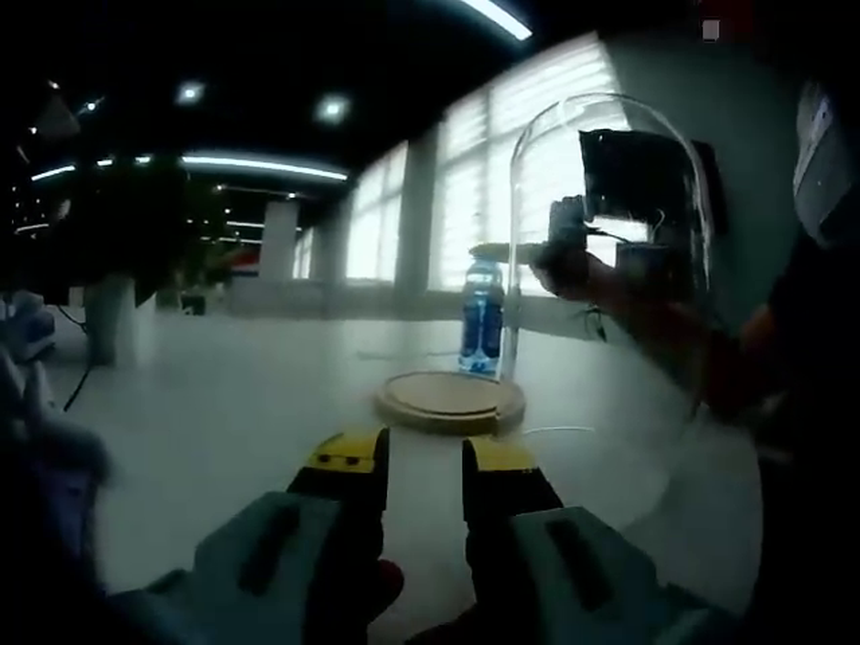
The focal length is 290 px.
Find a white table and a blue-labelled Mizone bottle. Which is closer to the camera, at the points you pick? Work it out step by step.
White table: pixel (215, 430), depth: about 17.6 cm
Blue-labelled Mizone bottle: pixel (481, 320), depth: about 46.1 cm
Depths: 17.6 < 46.1
Closer to the camera: white table
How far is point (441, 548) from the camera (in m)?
0.106
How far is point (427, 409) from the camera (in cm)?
26.7
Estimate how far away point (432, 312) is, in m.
2.503
